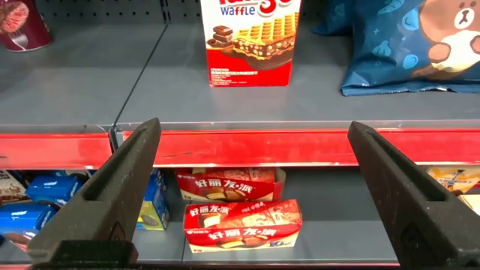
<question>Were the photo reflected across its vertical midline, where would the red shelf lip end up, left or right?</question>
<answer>right</answer>
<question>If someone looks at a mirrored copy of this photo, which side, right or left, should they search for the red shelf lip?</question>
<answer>right</answer>
